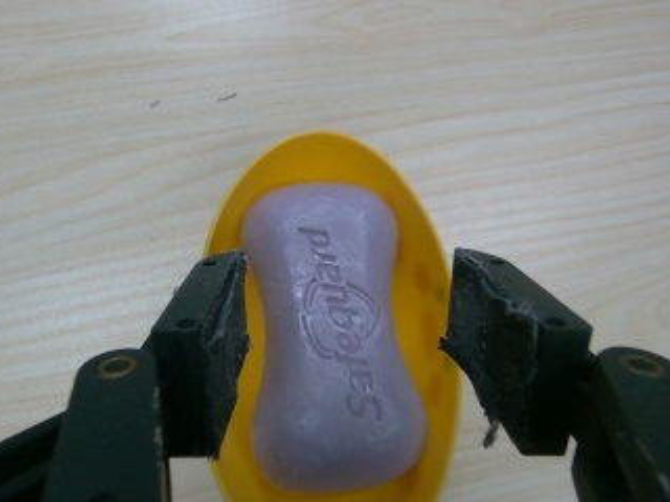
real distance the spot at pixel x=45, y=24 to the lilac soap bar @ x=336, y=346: 203mm
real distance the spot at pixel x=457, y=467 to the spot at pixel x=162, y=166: 172mm
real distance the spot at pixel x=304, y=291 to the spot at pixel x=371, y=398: 35mm
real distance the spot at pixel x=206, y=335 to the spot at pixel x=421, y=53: 202mm
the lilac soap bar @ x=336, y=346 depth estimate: 127mm
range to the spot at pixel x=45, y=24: 203mm
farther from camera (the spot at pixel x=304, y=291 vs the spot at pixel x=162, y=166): The spot at pixel x=162, y=166
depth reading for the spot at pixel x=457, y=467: 178mm
